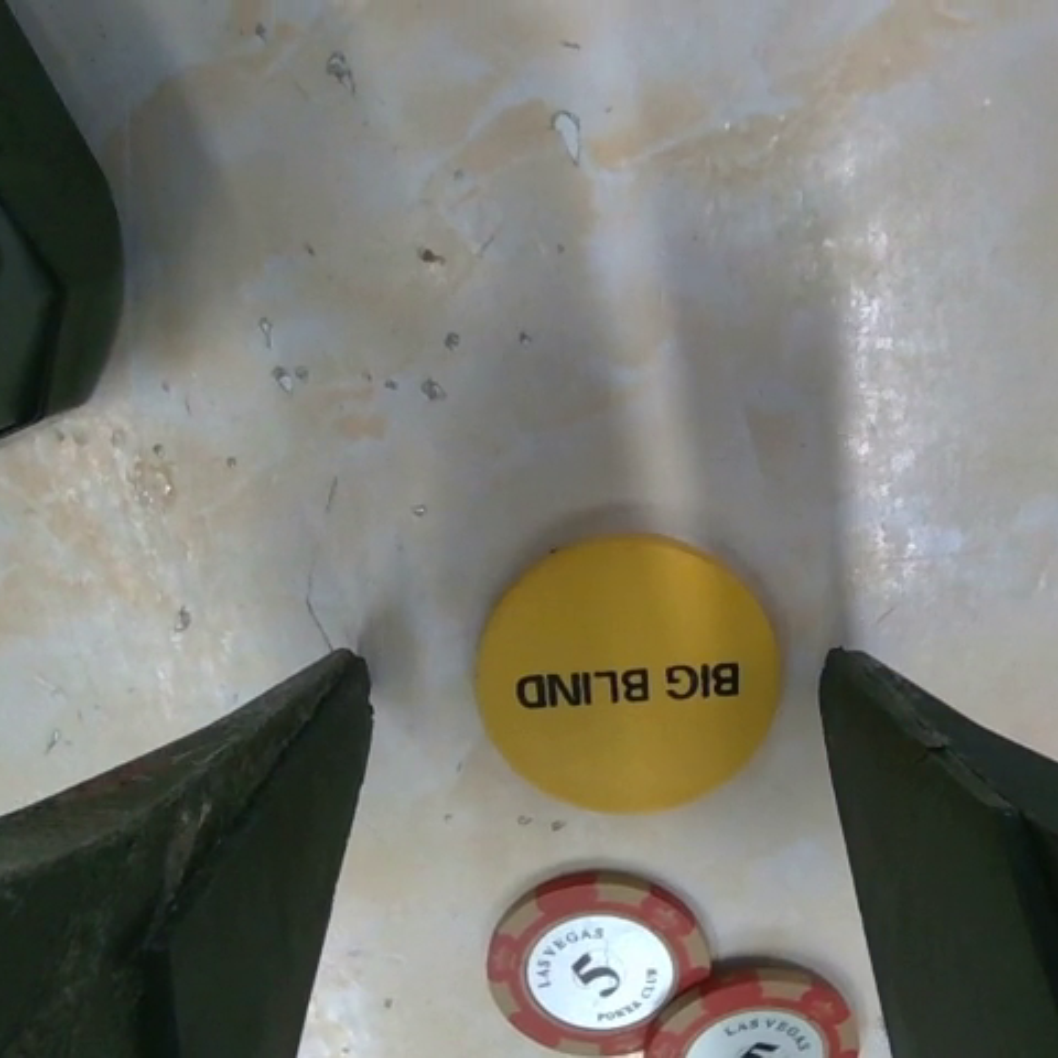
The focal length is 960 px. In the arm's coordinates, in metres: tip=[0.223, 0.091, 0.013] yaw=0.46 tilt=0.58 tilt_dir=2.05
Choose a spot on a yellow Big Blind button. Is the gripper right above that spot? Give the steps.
Yellow Big Blind button: pixel (629, 660)
Where the gripper would land: (601, 666)
Gap right in the picture ~ 0.004 m
Gap up in the picture ~ 0.001 m
Picture right, in the arm's axes = (cos(yaw), sin(yaw)) = (cos(0.46), sin(0.46)) = (0.896, 0.444)
Picture up, in the arm's axes = (-sin(yaw), cos(yaw)) = (-0.444, 0.896)
Move = gap right * picture right + gap up * picture up = 0.004 * (0.896, 0.444) + 0.001 * (-0.444, 0.896) = (0.003, 0.003) m
New position = tip + move = (0.223, 0.091) + (0.003, 0.003) = (0.226, 0.094) m
Distance to move = sqrt(0.003**2 + 0.003**2) = 0.004 m
Lined up (within 0.02 m)? 0.004 < 0.02, so yes
